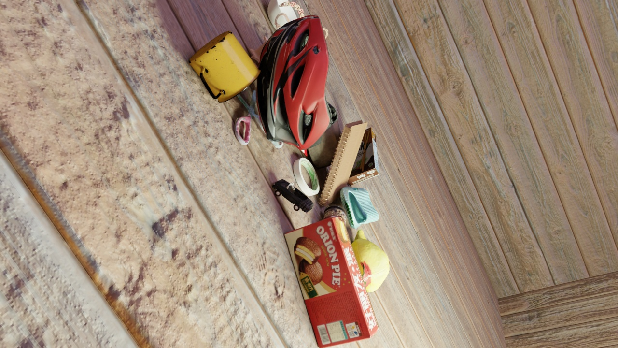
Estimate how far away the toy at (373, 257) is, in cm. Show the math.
Edges: (359, 229), (378, 288)
True span across the view ≈ 15.5 cm
Span in pixels = √((378 - 359)² + (288 - 229)²) = 62 px
Focal length ≈ 440 px
Distance = focal length × true span / span in pixels = 440 × 15.5 / 62 = 110.0 cm
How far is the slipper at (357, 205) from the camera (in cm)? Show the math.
Edges: (344, 187), (359, 226)
True span across the view ≈ 11.7 cm
Span in pixels = √((359 - 344)² + (226 - 187)²) = 42 px
Distance = focal length × true span / span in pixels = 440 × 11.7 / 42 = 122.6 cm
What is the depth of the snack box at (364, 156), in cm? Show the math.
Edges: (370, 127), (351, 185)
True span across the view ≈ 19.0 cm
Span in pixels = √((370 - 351)² + (185 - 127)²) = 61 px
Distance = focal length × true span / span in pixels = 440 × 19.0 / 61 = 137.0 cm
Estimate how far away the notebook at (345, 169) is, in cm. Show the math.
Edges: (357, 121), (327, 205)
True span across the view ≈ 22.8 cm
Span in pixels = √((357 - 327)² + (205 - 121)²) = 89 px
Distance = focal length × true span / span in pixels = 440 × 22.8 / 89 = 112.7 cm
